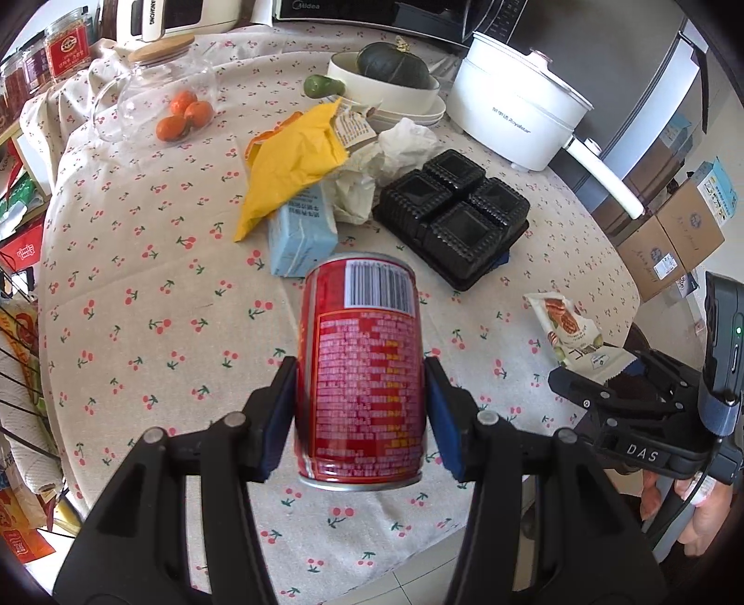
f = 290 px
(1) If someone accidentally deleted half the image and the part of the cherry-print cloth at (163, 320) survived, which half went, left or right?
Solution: right
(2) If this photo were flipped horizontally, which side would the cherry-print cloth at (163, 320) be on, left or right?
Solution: right
